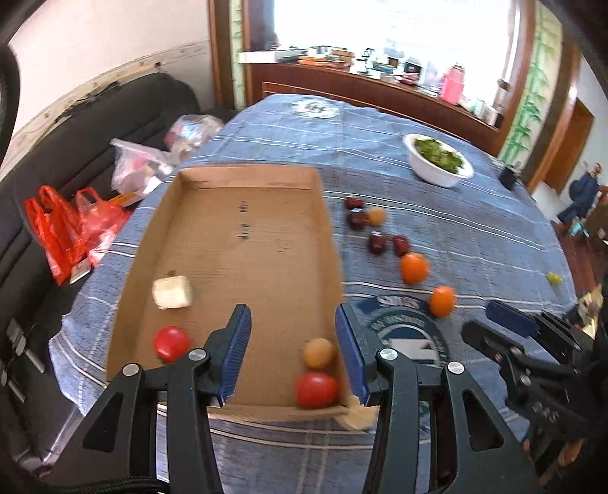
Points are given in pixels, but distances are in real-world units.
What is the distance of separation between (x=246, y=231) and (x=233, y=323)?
0.629ft

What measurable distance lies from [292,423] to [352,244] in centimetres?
20.7

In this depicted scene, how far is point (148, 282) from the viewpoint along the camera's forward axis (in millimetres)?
222

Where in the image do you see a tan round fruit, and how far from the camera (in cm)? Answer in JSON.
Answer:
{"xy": [319, 353], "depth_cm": 17.8}

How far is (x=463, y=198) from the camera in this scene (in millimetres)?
345

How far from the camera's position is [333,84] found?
76.0 centimetres

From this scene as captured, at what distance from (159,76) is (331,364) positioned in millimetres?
1328

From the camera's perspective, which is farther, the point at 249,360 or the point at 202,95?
the point at 202,95

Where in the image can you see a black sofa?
(49, 182)

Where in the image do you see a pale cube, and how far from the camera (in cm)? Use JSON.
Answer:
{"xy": [173, 292], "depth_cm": 19.8}

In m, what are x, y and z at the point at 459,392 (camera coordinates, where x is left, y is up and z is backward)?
(-0.053, -0.046, -0.049)

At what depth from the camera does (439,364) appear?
0.611 ft

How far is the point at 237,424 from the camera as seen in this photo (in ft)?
0.499

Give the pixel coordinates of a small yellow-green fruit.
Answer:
(555, 278)

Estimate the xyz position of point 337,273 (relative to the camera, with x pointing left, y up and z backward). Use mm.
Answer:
(-42, -23, -214)

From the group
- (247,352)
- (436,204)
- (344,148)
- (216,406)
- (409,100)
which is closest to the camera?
(216,406)

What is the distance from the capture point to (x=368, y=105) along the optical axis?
752 millimetres

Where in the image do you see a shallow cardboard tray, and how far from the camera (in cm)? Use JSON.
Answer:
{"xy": [246, 213], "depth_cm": 29.9}

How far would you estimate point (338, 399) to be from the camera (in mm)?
154

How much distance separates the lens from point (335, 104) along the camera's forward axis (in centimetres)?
57.5

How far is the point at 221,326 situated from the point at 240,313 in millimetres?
118

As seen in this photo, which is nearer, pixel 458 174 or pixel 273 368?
pixel 273 368
